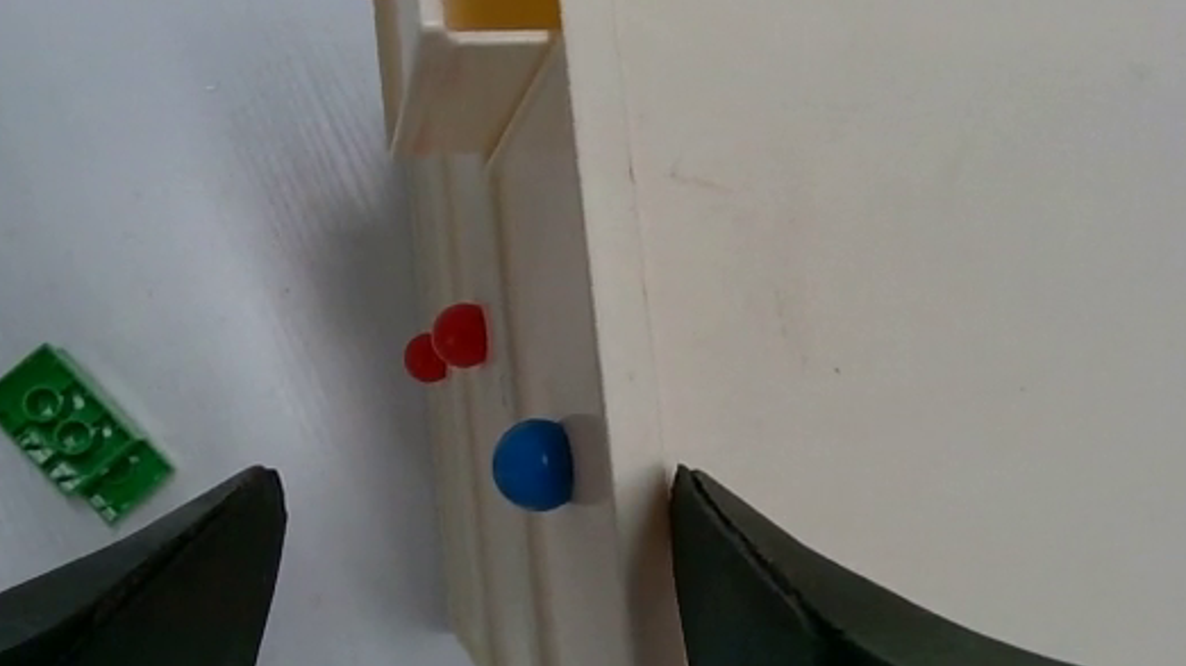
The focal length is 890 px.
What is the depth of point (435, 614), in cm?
37.5
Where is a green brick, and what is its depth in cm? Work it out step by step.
Position in the image: (69, 428)
Edge pixels: (14, 370), (139, 502)
Apparent span = √((139 - 14)² + (502 - 370)²) = 182 px
Physical span ≈ 6.6 cm
Distance = focal length · physical span / apparent span = 890 · 6.6 / 182 = 32.3 cm
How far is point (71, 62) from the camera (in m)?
0.356
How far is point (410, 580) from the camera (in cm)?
37.4
